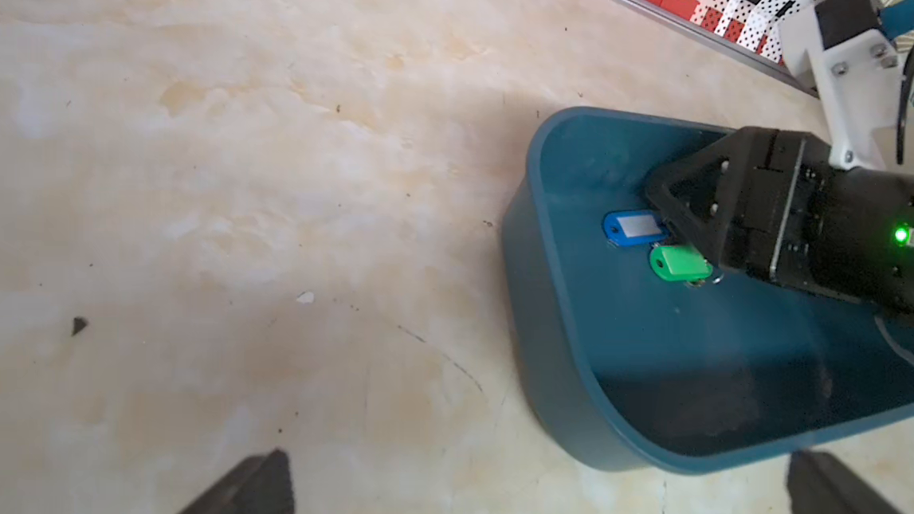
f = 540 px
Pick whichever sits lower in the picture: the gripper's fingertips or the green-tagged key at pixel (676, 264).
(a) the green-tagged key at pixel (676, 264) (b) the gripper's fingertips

b

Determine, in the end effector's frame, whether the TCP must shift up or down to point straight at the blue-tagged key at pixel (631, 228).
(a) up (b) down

b

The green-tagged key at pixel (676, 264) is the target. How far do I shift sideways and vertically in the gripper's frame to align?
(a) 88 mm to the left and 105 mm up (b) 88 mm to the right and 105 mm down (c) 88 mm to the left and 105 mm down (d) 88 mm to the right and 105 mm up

b

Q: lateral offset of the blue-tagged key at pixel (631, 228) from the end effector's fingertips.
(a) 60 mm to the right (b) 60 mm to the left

a

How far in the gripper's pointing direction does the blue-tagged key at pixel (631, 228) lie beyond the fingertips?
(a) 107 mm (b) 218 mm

b

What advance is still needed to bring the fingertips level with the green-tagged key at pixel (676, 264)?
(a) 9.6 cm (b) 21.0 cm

b

